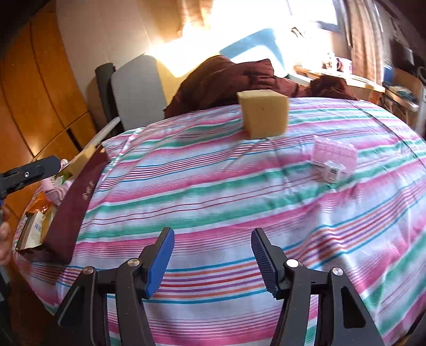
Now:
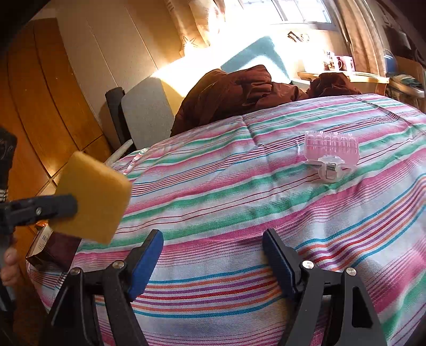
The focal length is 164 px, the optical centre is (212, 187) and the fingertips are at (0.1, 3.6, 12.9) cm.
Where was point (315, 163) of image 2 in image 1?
[320, 165]
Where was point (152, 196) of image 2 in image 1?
[161, 181]
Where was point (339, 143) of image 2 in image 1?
[342, 152]
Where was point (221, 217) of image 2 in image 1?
[242, 206]
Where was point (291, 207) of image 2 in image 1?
[302, 200]
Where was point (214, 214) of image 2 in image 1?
[235, 203]
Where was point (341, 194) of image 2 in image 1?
[340, 193]
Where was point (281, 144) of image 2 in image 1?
[286, 141]
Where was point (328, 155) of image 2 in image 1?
[332, 161]
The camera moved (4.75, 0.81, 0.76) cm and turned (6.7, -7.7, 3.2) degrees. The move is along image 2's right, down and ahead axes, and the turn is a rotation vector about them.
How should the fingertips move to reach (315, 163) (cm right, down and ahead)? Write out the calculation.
Match in image 1: (320, 165)
Lens distortion: too large to triangulate
Depth by eye ~ 14.6 cm
Right of the camera ~ 10.9 cm
Down from the camera ~ -2.4 cm
From the fingertips = (right, down, depth) - fingertips = (10.9, -2.4, 14.6) - (0.1, 3.6, 12.9) = (10.8, -6.0, 1.7) cm
Between the fingers? no
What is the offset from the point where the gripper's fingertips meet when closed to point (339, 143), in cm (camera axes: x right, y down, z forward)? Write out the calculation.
Match in image 1: (342, 152)
Lens distortion: too large to triangulate
Depth by eye ~ 12.6 cm
Right of the camera ~ 13.1 cm
Down from the camera ~ -4.4 cm
From the fingertips = (right, down, depth) - fingertips = (13.1, -4.4, 12.6) - (0.1, 3.6, 12.9) = (13.0, -8.0, -0.3) cm
Between the fingers? no
